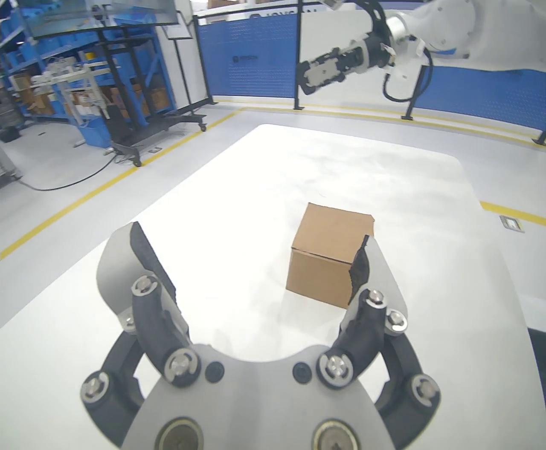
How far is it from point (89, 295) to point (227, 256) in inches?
7.34

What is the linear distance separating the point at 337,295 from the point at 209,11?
395.3cm

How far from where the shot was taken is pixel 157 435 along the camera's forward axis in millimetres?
44

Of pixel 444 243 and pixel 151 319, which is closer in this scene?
pixel 151 319

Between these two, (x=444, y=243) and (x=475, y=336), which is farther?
(x=444, y=243)

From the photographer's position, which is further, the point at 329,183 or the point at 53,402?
the point at 329,183

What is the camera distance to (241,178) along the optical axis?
0.46m

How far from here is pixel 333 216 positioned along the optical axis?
9.33 inches

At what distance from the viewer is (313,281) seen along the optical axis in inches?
9.03

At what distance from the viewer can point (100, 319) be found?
0.766 feet

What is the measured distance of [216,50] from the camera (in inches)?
111.41

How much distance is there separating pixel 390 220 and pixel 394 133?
243.3cm

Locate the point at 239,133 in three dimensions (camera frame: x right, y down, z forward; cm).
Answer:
(-25.5, -111.1, 235.4)

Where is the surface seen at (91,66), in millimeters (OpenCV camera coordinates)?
(-1612, -1551, 1776)

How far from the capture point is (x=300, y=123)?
2513 mm

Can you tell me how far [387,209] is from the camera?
0.37m

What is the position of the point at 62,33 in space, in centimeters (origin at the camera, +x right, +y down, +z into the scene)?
(-134.6, -132.5, 117.1)

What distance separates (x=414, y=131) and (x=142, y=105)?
3.18 metres

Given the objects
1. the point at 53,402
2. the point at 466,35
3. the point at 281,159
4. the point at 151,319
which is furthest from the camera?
the point at 281,159

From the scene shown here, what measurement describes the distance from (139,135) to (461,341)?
8.459 feet

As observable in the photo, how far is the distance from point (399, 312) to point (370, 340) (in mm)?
22

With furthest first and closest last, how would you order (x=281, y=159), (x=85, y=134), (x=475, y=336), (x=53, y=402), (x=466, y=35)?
(x=85, y=134) → (x=281, y=159) → (x=466, y=35) → (x=475, y=336) → (x=53, y=402)

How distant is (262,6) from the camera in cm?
234.1
